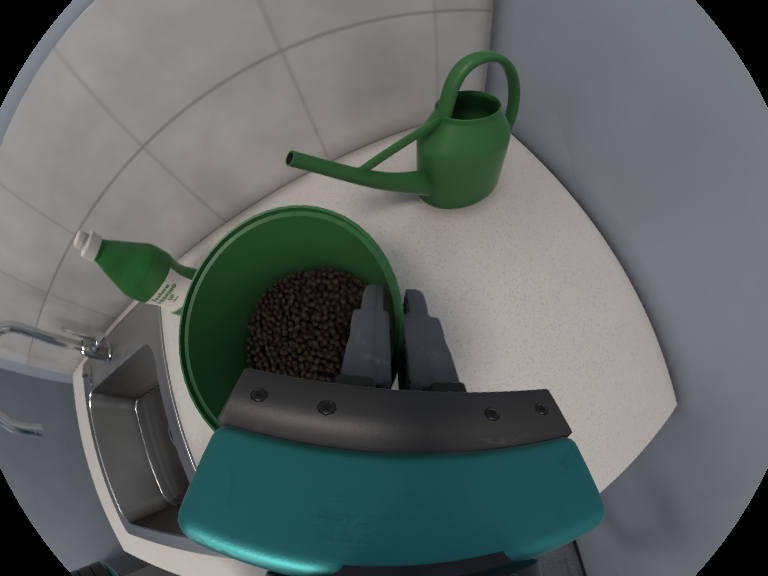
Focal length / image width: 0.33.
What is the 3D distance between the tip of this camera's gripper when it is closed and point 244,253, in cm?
11.5

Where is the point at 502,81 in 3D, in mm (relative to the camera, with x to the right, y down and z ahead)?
(191, -332, 285)

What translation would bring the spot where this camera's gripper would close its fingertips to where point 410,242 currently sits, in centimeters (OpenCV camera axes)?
(2.8, -6.7, 15.2)

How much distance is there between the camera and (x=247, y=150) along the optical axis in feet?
0.91

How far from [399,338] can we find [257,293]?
146 mm

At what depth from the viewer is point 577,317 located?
24.6 cm

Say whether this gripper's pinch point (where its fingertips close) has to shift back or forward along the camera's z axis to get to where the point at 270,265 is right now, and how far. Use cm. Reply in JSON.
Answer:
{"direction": "forward", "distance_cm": 4.0}

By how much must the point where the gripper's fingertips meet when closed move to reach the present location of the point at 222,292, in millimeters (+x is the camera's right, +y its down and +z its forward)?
(-128, -8, 16)

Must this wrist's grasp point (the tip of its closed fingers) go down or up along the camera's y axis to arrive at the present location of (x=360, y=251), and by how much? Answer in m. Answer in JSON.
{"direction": "up", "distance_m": 0.034}

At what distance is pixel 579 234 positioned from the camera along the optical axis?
0.906 ft

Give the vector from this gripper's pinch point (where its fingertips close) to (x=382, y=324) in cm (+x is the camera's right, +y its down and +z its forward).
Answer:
(-0.5, 0.4, -4.2)

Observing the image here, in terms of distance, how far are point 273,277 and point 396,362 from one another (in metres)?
0.14

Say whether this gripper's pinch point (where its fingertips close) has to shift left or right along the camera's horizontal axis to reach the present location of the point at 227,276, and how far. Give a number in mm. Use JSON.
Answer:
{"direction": "left", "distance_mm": 123}

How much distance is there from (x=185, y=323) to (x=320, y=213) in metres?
0.12

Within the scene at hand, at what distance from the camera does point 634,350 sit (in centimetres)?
21.6

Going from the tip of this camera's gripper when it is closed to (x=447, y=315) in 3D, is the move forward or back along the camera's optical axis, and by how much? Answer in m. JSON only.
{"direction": "forward", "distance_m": 0.119}

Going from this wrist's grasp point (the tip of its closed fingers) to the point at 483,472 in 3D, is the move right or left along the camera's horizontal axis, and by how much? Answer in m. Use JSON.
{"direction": "right", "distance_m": 0.017}

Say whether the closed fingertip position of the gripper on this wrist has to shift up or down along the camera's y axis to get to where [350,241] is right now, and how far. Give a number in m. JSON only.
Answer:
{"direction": "up", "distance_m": 0.040}

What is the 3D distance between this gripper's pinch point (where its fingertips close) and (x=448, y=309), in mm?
138

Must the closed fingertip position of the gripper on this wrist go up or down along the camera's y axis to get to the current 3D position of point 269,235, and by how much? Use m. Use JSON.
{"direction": "up", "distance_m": 0.049}
